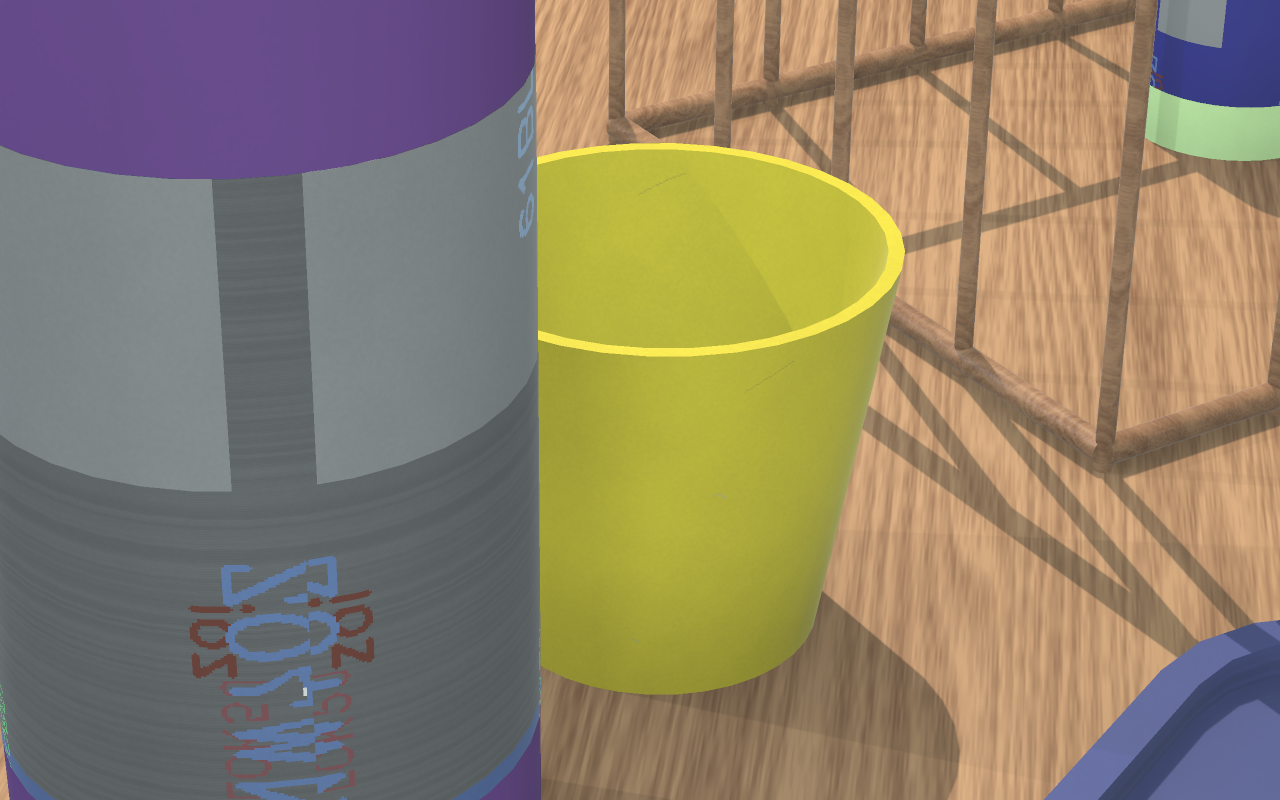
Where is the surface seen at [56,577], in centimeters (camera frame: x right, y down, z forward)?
(-8.6, 2.6, 45.1)

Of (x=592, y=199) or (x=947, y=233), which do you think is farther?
(x=947, y=233)

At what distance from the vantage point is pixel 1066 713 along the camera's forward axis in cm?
57.3

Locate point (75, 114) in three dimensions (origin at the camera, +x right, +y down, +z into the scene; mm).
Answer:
(-75, -38, 409)

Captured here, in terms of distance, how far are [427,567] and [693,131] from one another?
1.209ft

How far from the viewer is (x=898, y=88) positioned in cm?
83.2

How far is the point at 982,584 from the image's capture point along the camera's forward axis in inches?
24.12

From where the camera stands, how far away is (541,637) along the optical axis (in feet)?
1.90

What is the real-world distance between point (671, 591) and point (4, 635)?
0.451ft

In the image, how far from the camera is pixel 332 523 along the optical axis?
44.0cm

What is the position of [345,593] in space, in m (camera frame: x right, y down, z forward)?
(-0.043, 0.028, 0.446)

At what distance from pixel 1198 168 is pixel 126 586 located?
41.6cm

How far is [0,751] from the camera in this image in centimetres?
56.0

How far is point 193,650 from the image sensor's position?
0.45 meters

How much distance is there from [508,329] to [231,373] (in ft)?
0.15

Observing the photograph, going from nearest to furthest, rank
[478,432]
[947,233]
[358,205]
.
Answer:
[358,205] < [478,432] < [947,233]

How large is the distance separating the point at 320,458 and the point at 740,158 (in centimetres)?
18.7

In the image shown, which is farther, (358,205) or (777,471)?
(777,471)

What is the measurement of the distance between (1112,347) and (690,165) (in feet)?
0.33

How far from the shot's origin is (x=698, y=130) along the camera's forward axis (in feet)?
2.65

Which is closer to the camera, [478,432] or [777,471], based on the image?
[478,432]

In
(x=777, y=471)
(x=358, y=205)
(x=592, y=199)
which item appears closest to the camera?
(x=358, y=205)

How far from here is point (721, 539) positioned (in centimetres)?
55.5
